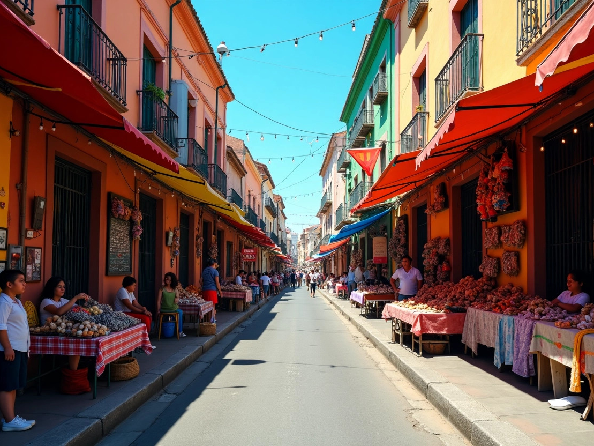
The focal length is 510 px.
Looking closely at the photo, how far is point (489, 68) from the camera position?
9.14 m

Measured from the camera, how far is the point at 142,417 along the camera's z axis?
5.78m

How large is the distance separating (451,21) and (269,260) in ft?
169

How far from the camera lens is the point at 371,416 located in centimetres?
563

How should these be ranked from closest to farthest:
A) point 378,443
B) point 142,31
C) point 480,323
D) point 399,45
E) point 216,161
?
1. point 378,443
2. point 480,323
3. point 142,31
4. point 399,45
5. point 216,161

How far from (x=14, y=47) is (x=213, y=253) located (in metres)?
15.0

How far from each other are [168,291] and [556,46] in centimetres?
864

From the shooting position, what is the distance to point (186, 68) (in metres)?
15.4

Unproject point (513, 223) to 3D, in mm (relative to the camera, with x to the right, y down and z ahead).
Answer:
(3424, 13, 7970)

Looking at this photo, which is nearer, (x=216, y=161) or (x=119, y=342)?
(x=119, y=342)

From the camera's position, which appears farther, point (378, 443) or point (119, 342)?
point (119, 342)

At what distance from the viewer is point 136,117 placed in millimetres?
11153

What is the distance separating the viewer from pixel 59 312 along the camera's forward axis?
21.5ft

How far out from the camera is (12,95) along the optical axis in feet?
19.9

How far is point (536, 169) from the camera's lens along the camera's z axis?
7572mm

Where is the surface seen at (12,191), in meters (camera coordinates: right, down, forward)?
(-3.44, -0.39, 6.24)

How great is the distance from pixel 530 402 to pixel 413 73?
37.3ft

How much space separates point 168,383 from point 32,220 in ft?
9.57

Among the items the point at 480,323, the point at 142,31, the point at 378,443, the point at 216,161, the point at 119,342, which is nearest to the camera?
the point at 378,443

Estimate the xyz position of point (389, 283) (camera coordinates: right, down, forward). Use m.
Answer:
(3.36, 2.20, 18.40)

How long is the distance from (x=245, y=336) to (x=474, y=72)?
785 centimetres

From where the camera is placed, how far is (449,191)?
11.6m

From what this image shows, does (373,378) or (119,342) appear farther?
(373,378)
